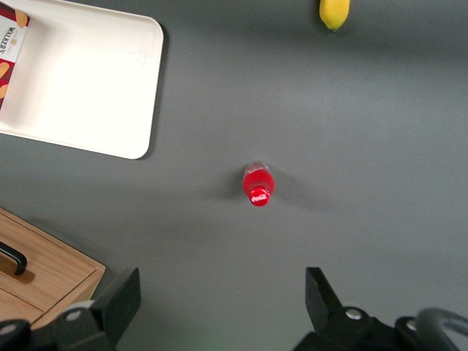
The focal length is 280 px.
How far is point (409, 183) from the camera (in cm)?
54.6
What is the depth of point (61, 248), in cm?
58.0
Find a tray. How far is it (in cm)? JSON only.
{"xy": [82, 93], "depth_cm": 54.3}
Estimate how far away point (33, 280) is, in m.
0.481
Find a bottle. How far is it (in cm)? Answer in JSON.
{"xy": [259, 180], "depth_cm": 41.7}
